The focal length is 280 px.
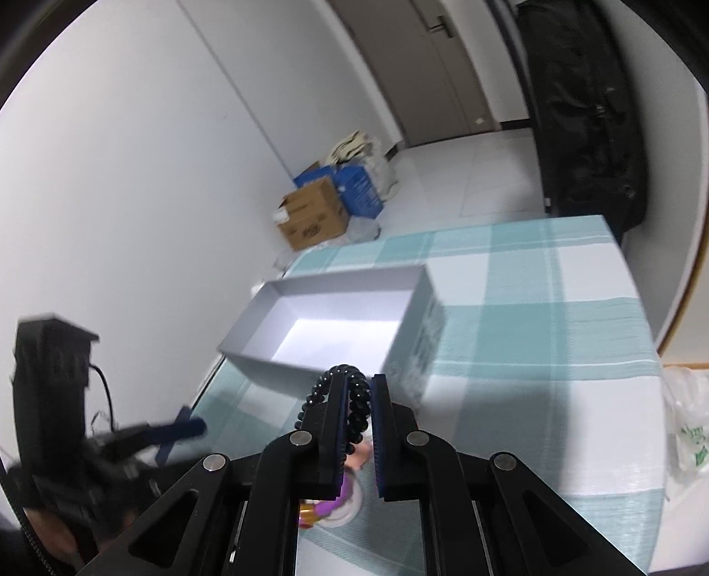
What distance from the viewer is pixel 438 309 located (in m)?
0.213

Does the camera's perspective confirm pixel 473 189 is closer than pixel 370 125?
Yes

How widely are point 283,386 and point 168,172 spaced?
101.2cm

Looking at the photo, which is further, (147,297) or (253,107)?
(253,107)

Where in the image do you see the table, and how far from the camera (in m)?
[536,301], 0.197 m

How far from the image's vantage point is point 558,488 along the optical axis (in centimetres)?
9.4

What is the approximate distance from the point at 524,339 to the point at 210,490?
207 mm

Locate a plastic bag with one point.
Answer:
[688,431]

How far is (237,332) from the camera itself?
26.5 cm

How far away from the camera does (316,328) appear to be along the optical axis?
0.301 metres

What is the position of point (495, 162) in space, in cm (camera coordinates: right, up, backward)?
(83.0, 76.3, -142.5)

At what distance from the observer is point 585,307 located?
6.51 inches

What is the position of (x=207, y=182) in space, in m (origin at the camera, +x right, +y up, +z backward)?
(-0.582, 0.429, -0.971)

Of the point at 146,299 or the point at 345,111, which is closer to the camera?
the point at 146,299

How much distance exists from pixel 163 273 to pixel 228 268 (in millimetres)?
280

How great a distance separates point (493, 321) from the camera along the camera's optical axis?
0.205 meters

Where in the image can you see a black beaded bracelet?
(352, 403)

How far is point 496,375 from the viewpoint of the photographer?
6.71 inches

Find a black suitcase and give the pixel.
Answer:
(582, 104)

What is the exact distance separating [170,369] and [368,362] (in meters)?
0.926

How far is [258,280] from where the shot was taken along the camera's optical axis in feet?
3.879
